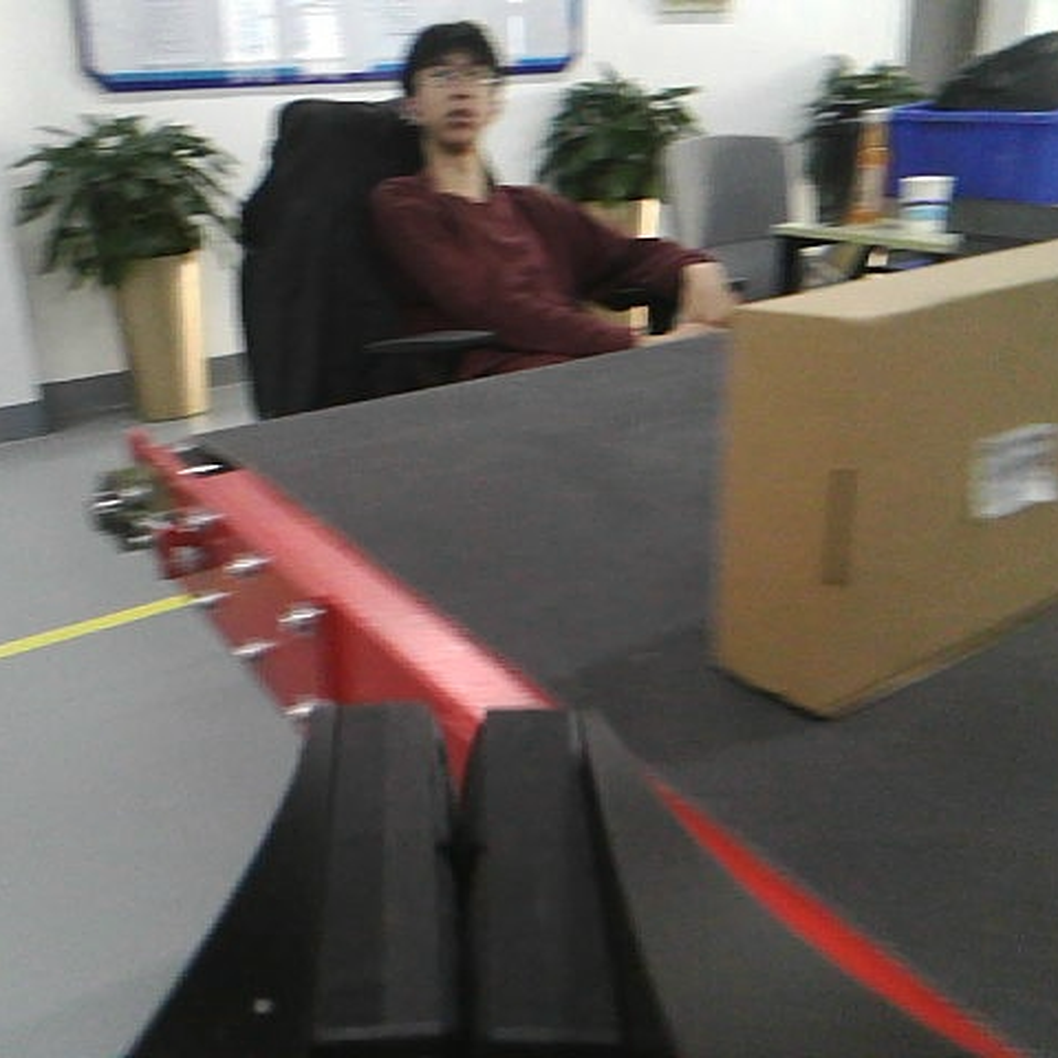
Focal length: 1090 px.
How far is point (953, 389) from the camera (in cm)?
45.2
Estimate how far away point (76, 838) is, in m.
1.634
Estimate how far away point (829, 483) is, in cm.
43.7
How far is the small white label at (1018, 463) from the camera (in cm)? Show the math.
Real size ≈ 4.1 cm
Opposite edges: (1018, 428), (1018, 512)
Size in the image = 512 − 428 = 84 px
Distance from the camera = focal length × real size ÷ size in the image = 1090 × 4.1 ÷ 84 = 53.2 cm
